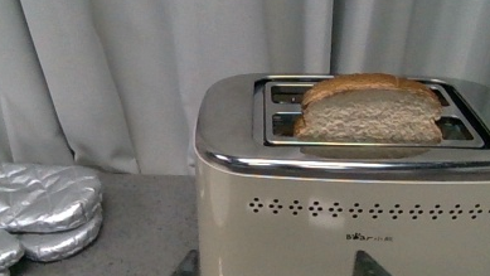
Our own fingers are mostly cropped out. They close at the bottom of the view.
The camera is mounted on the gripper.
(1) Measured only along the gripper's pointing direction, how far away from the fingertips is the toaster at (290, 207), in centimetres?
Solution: 19.8
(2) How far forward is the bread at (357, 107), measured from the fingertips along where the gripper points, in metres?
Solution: 0.226
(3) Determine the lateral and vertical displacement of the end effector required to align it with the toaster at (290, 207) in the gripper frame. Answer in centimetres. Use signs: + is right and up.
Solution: 3.5, -13.3
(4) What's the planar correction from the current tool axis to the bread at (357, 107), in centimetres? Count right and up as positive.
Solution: 7.9, -7.2
